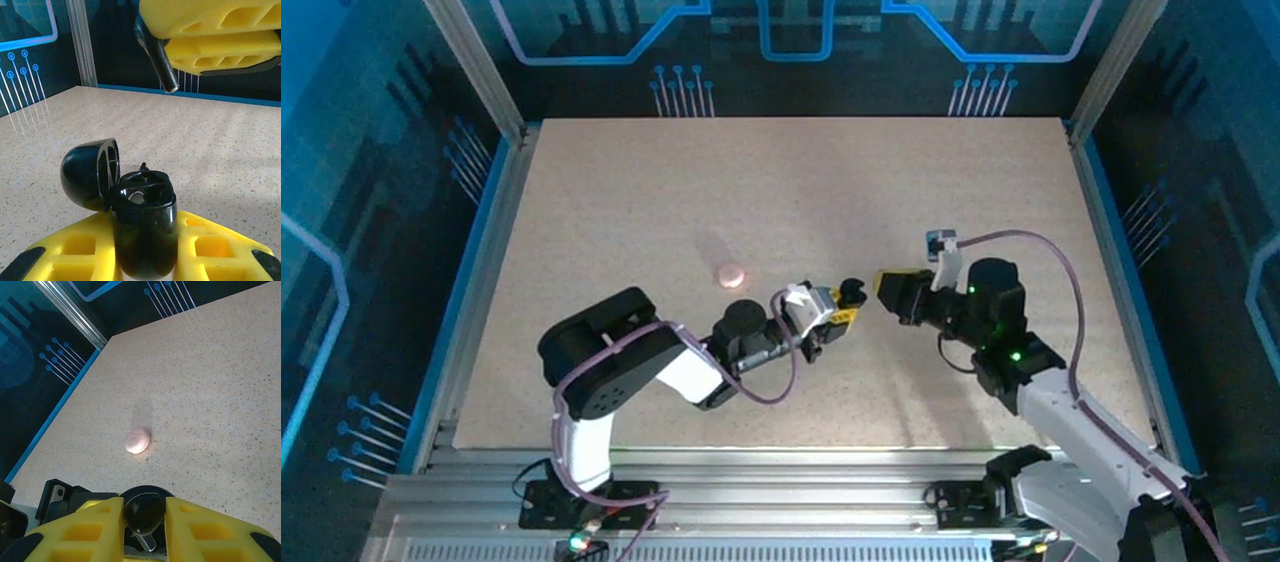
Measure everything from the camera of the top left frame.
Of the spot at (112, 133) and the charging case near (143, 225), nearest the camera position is the charging case near (143, 225).
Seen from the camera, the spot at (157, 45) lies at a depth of 3.2 in.
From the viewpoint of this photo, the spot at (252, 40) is 3.9 in away.
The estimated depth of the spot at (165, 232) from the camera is 2.5 in.
